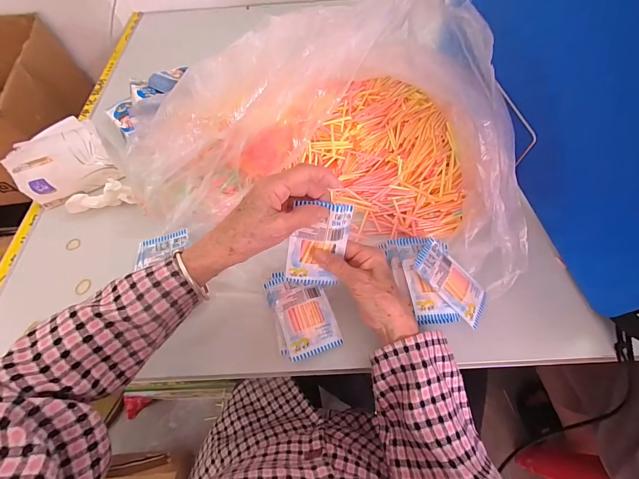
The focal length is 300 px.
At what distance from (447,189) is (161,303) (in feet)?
1.278

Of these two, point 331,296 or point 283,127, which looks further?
point 283,127

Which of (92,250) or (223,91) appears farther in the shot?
(92,250)

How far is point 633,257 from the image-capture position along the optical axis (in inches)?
13.40

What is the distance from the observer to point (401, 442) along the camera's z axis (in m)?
0.314

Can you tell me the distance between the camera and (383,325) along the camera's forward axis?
0.320m

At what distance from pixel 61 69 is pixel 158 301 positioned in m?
0.818

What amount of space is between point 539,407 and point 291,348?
88.6 centimetres

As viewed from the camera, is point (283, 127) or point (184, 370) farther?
point (283, 127)

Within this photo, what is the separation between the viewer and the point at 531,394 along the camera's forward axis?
86.9 centimetres

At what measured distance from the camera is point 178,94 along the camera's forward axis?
1.298 ft

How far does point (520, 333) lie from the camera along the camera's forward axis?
43.9cm

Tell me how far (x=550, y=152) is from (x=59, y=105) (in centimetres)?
98.5

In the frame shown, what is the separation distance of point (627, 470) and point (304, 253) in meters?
0.618

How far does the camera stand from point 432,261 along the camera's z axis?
1.226 ft

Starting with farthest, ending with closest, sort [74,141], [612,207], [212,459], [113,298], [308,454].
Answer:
[74,141] → [212,459] → [612,207] → [308,454] → [113,298]

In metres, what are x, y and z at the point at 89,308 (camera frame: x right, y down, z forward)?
(-0.192, 0.057, 0.254)

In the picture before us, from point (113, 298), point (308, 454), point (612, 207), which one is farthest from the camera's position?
point (612, 207)

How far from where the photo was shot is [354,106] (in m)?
0.498

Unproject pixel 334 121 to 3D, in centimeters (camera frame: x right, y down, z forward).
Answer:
(2.3, -18.8, 48.6)

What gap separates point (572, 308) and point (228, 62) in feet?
1.821

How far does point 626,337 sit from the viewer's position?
0.353 m

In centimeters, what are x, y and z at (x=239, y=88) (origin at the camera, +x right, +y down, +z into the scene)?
(-10.5, -19.9, 39.9)
